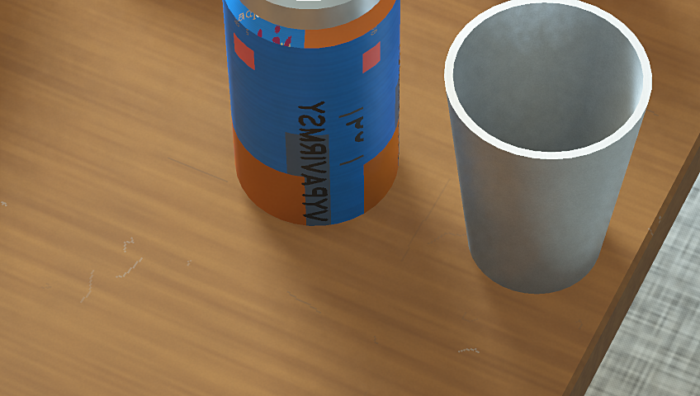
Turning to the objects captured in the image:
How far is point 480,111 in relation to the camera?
963 mm

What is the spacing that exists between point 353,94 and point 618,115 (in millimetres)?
97

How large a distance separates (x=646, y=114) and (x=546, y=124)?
6.6 centimetres

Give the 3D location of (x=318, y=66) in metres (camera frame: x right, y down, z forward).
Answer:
(-0.011, -0.046, 0.915)

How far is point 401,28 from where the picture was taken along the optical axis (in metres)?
1.057

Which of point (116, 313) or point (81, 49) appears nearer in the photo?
point (116, 313)

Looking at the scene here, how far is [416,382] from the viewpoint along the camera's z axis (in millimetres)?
961

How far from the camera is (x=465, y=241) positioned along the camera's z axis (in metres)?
0.997

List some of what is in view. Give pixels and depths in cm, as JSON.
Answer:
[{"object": "cup", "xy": [543, 105], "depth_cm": 97.4}]

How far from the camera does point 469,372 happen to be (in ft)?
3.159

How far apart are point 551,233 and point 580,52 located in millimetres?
67

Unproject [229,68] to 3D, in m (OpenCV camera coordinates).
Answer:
(-0.043, -0.047, 0.952)

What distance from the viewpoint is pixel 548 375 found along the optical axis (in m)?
0.962

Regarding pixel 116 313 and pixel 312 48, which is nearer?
pixel 312 48

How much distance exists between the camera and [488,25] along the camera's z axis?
93.4 cm

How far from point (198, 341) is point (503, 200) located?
130mm

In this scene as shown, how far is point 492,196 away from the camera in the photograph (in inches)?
36.64
